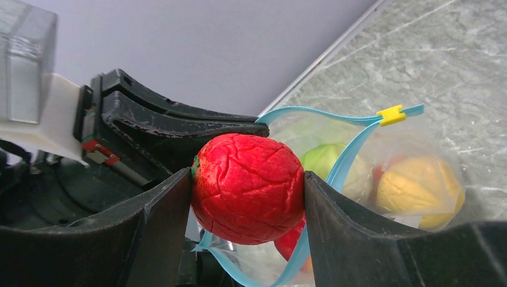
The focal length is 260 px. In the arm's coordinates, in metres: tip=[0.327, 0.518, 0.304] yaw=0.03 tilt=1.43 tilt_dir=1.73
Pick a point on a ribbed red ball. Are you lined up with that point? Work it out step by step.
Ribbed red ball: at (247, 168)
Spot straight below the gripper: (248, 174)
Gap right in the picture ≈ 0.014 m
Gap up in the picture ≈ -0.005 m, after correcting for the viewing angle (in raw pixels, the point is above the landing spot)
Picture right, in the arm's axes = (cos(yaw), sin(yaw)) = (cos(0.03), sin(0.03)) = (1.000, 0.030)
Picture up, in the arm's axes = (-sin(yaw), cos(yaw)) = (-0.030, 1.000)
Move = gap right * picture right + gap up * picture up = 0.014 * (1.000, 0.030) + (-0.005) * (-0.030, 1.000) = (0.014, -0.005) m
Target = tip + move = (0.327, 0.518) + (0.014, -0.005) = (0.341, 0.513) m
Distance to move = sqrt(0.014^2 + (-0.005)^2) = 0.015 m
Lined up (within 0.02 m)? 0.015 < 0.02, so yes
